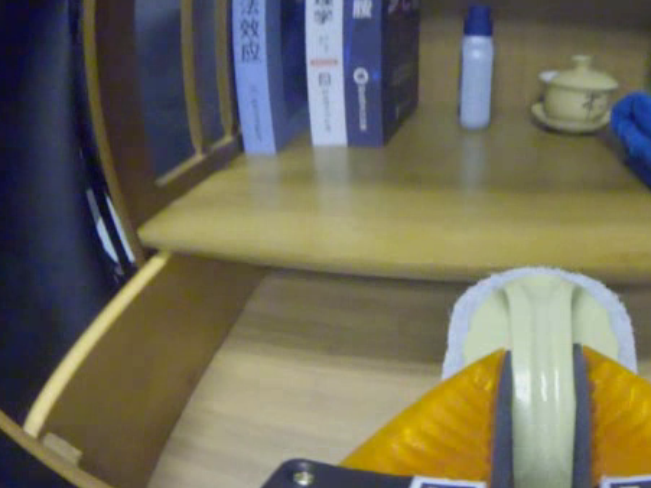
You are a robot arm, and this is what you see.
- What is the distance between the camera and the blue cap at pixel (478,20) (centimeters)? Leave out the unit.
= 37.5
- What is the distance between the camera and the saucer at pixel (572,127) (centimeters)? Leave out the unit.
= 38.8
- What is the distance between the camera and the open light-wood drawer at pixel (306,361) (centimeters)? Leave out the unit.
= 35.0
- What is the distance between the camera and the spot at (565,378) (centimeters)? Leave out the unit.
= 11.5
